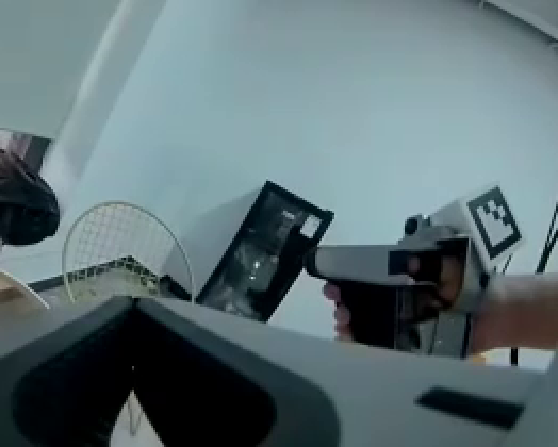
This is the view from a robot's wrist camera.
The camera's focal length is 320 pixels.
Please give distance of the spot at [335, 239] from the spot at [54, 120]. (Unit: cm)
Answer:
181.6
From this vantage point, how far off is the spot at [143, 426]? (Unit: cm)
Answer:
111.4
camera-to-spot at [148, 228] minus camera-to-spot at [54, 120]? (Unit: cm)
Answer:
104.9
is the spot at [107, 45] further away than 44 cm from cam
(Y/N)
Answer:
Y
From where this photo was taken, how far away is the spot at [45, 77]? (Unit: cm)
Answer:
88.7
Checking: how far is the spot at [335, 239] from my camera right now? (Unit: cm)
Answer:
225.3
Tell me how far into the scene the spot at [416, 88] sits, measured from the camera. (Unit: cm)
Answer:
213.3
